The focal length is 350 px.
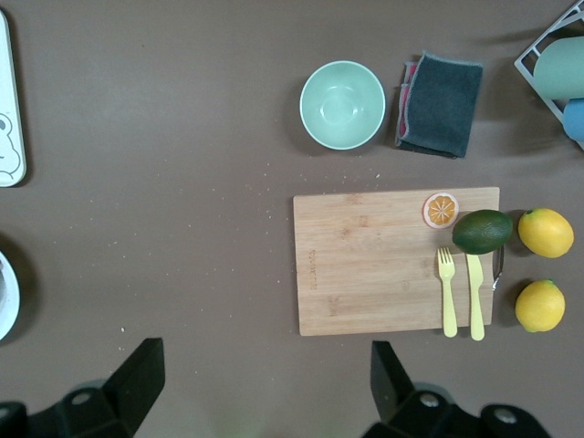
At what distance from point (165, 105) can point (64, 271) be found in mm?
325

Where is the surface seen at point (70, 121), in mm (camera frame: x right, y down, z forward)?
(-345, -152, 540)

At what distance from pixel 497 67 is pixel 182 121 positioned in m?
0.491

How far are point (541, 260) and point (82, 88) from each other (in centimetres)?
79.1

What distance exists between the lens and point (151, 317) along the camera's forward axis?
60.2 cm

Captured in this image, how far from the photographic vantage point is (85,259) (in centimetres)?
58.1

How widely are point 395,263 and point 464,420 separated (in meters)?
0.487

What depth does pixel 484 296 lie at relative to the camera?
0.588 meters

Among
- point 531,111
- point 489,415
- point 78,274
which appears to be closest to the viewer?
point 489,415

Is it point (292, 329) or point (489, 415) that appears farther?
point (292, 329)

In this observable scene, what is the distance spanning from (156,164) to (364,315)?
1.369 ft

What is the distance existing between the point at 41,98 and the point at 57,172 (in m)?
0.112

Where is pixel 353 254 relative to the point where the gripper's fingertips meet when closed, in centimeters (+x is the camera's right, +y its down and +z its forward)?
(10.6, -0.5, 40.7)

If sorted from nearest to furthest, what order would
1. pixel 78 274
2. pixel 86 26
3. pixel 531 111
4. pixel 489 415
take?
pixel 489 415, pixel 86 26, pixel 531 111, pixel 78 274

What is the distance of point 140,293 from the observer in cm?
59.4

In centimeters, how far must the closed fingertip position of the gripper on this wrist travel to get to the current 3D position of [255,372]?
51.1

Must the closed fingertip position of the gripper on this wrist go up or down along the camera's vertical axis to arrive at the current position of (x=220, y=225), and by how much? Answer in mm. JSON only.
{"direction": "up", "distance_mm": 51}

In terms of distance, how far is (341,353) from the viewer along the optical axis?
620 millimetres

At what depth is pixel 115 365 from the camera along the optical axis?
61.9 centimetres

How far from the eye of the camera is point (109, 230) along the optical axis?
1.880 feet

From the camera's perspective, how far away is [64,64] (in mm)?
525

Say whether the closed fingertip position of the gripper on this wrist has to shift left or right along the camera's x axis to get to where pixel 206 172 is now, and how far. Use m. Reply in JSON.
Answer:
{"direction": "left", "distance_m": 0.128}

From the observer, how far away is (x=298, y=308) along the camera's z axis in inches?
23.18

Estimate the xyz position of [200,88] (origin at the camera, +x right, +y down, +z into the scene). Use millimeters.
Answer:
(-143, -200, 535)

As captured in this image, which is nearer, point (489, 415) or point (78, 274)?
point (489, 415)

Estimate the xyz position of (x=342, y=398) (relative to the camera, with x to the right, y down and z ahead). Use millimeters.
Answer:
(88, 323, 638)
